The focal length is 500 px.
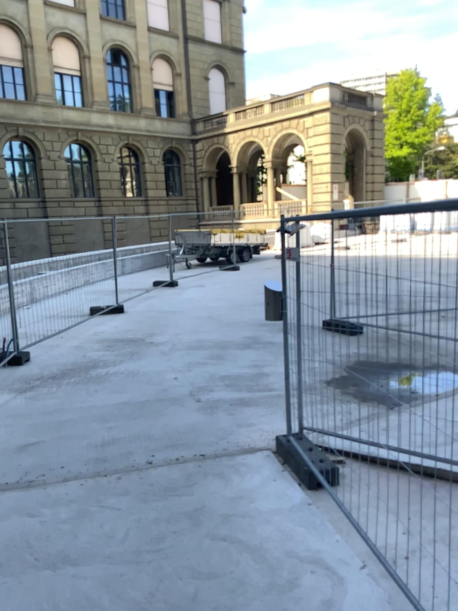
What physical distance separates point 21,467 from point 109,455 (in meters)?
0.70

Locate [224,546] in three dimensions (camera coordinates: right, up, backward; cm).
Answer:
(-2, -137, -278)

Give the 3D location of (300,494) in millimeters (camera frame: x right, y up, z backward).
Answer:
(493, -1326, -3410)

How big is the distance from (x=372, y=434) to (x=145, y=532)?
225cm

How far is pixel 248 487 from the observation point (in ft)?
11.6

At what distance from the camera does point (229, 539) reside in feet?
9.35

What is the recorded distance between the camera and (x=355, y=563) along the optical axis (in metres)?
2.54

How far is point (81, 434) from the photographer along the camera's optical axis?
4.77 meters

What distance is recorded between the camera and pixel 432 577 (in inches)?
105

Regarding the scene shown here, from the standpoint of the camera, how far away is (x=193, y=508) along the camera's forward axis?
10.7 feet

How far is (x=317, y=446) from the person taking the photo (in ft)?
14.1

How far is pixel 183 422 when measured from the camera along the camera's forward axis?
5.00 m

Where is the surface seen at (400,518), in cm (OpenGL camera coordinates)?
(112, -141, -324)

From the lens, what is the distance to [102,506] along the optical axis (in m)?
3.35
